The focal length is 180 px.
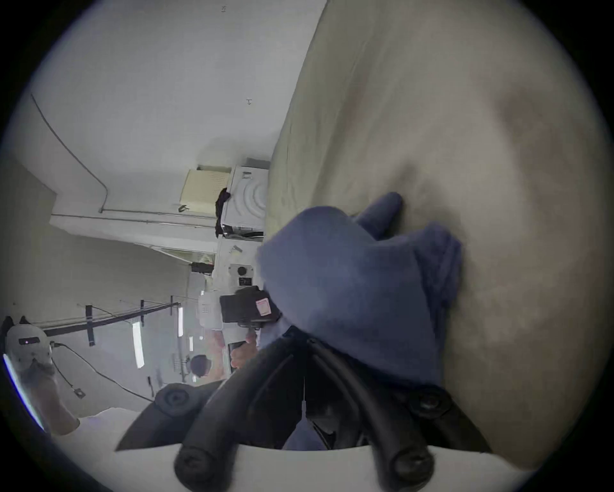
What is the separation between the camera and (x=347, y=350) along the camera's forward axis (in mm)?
68

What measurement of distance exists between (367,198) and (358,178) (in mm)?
19

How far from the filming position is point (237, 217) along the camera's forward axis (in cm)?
130.6

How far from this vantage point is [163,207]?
188.8 cm

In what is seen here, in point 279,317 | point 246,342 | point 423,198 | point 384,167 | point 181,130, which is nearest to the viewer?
point 423,198

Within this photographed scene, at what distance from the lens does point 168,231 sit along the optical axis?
73.62 inches

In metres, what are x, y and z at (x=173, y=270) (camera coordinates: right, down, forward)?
(-2.859, 0.509, 3.208)

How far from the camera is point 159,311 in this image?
2.78 meters

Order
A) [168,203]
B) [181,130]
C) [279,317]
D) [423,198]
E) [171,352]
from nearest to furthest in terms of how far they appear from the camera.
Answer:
[423,198] < [279,317] < [181,130] < [168,203] < [171,352]

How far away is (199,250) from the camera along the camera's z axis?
7.629 feet

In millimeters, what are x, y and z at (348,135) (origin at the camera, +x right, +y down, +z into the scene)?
(34, -89, 128)

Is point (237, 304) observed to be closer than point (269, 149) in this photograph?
Yes

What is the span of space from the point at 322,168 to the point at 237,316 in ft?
0.65

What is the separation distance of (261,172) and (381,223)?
5.106 ft

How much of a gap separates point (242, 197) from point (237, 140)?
1.606 ft

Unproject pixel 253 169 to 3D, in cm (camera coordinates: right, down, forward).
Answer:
(-45.9, -66.1, 143.7)

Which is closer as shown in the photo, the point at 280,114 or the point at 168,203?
the point at 280,114

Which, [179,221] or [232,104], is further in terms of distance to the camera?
[179,221]

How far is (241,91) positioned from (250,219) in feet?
3.00

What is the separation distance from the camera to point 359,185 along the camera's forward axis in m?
0.11

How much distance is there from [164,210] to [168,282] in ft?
6.72

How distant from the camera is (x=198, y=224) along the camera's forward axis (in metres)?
2.00

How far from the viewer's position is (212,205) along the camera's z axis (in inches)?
58.97
